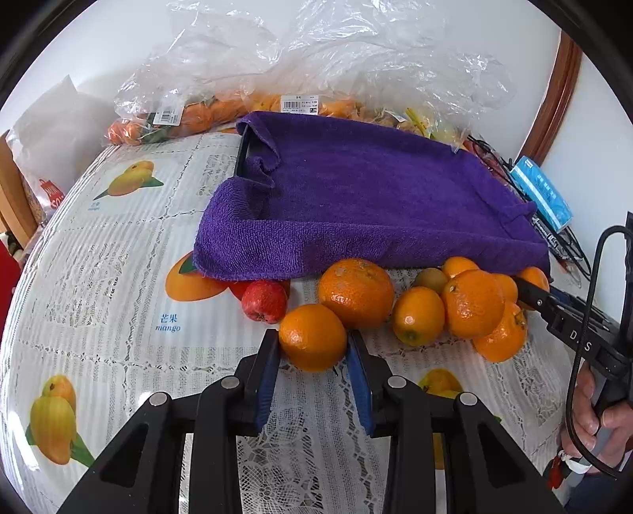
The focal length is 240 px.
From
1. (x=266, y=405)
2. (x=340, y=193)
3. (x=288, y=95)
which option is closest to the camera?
(x=266, y=405)

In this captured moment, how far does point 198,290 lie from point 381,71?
34.4 centimetres

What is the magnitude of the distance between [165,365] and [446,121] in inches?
15.82

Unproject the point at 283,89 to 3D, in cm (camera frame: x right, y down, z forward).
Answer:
(-4.1, -26.0, 26.8)

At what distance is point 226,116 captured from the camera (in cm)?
28.5

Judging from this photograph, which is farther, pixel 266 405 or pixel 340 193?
pixel 340 193

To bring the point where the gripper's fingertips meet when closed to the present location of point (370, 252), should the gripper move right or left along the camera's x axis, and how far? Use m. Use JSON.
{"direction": "right", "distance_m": 0.035}

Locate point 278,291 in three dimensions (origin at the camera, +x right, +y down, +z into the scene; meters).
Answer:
(-0.018, 0.009, 0.129)

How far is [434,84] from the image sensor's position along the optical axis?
21.6 cm

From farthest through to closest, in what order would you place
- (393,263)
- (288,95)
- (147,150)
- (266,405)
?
(288,95), (147,150), (393,263), (266,405)

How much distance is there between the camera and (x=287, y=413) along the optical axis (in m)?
0.106

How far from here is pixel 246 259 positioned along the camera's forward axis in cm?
13.3

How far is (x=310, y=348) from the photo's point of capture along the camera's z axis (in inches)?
4.04

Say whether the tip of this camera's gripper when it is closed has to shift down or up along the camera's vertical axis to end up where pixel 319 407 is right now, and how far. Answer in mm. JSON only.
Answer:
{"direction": "down", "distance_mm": 32}

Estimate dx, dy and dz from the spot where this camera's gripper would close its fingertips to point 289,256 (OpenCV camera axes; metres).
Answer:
(-0.012, -0.044, 0.001)

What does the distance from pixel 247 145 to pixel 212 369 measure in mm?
197

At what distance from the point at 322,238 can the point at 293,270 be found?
2.4 cm

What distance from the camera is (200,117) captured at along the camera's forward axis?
24.9 cm

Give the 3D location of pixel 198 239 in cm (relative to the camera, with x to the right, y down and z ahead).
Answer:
(-7.2, -2.2, 14.0)

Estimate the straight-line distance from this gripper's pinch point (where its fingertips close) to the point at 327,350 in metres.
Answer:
0.027

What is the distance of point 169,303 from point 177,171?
0.157 metres

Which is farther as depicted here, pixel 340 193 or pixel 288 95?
pixel 288 95

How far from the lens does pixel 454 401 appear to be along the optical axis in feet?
0.206

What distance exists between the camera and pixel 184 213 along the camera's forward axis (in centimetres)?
17.3

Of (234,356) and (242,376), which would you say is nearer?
(242,376)

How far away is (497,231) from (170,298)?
334 mm

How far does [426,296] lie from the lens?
0.409ft
